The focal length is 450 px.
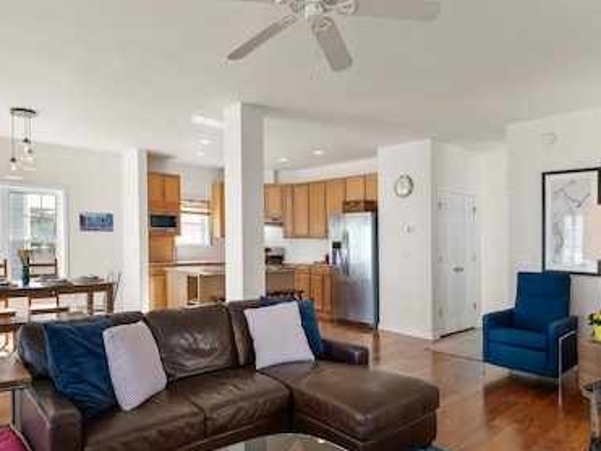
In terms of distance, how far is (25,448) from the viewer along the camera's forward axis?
6.67 feet

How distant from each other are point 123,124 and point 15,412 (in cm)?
376

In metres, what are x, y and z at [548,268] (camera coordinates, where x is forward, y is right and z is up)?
(5.08, 2.69, -0.49)

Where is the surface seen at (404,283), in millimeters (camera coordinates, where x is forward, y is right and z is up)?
(6388, 1442, -836)

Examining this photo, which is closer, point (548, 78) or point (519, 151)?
point (548, 78)

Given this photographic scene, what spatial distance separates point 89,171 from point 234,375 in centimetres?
517

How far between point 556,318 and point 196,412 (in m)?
3.76

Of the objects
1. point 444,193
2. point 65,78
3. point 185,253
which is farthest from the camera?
point 185,253

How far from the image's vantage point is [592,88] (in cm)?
431

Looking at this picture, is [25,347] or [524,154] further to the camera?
[524,154]

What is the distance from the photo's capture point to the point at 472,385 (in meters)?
4.13

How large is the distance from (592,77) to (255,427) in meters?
3.91

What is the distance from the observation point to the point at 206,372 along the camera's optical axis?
292cm

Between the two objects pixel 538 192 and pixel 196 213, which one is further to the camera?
pixel 196 213

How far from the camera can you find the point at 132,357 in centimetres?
238

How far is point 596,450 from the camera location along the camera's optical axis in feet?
6.79

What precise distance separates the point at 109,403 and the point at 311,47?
2.65m

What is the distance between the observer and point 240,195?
4.43 m

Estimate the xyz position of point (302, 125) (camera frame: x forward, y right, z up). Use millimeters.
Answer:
(5440, -2, 1166)

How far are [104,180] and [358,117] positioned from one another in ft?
13.8

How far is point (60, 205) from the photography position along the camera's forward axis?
6.50 metres

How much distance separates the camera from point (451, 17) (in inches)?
116

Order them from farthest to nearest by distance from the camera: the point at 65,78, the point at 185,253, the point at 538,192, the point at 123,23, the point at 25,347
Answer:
the point at 185,253 → the point at 538,192 → the point at 65,78 → the point at 123,23 → the point at 25,347
